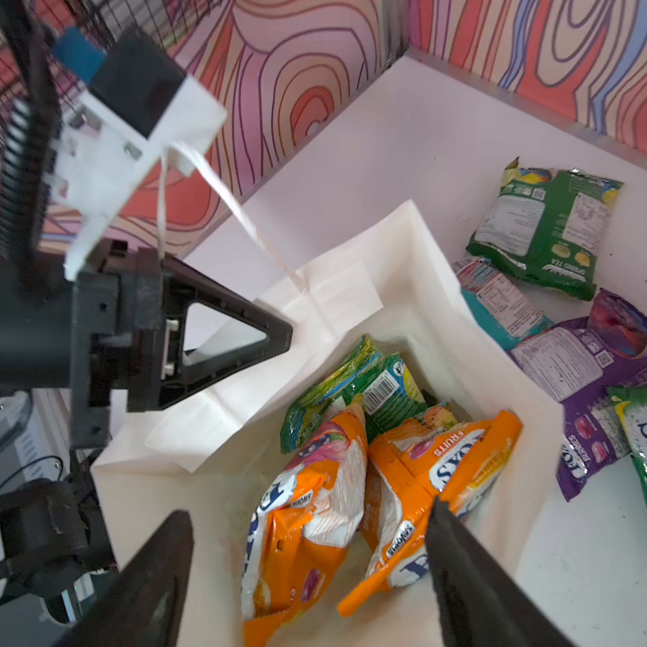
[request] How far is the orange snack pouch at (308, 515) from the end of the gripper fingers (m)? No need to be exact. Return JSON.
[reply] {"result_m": 0.11}
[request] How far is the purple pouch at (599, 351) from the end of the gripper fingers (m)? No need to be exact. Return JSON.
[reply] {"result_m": 0.36}
